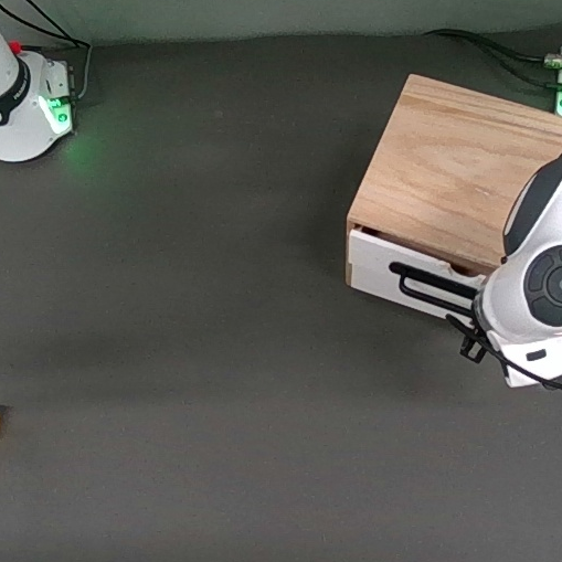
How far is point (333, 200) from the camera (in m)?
1.21
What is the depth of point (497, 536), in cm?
101.1
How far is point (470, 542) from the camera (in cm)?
101.0
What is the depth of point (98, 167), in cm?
125.6
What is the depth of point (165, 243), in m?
1.20
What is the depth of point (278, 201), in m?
1.21
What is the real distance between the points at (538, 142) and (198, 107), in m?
0.60
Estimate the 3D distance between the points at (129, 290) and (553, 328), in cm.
74.4
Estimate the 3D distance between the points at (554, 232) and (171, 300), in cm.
68.8
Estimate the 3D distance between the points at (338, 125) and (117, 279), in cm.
46.7
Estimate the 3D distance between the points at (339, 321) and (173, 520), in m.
0.39
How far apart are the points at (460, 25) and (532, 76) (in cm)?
16.6
